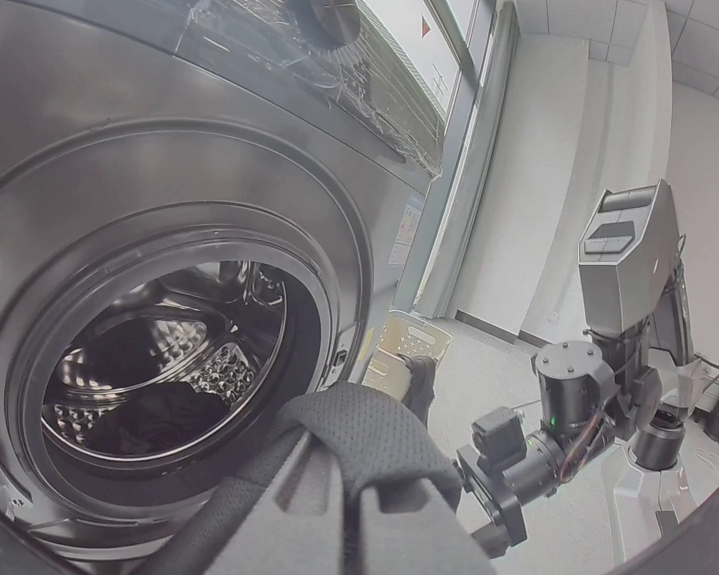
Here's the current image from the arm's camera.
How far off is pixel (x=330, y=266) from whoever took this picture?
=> 30.1cm
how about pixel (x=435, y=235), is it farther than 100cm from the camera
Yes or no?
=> yes
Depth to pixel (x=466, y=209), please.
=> 205.7cm
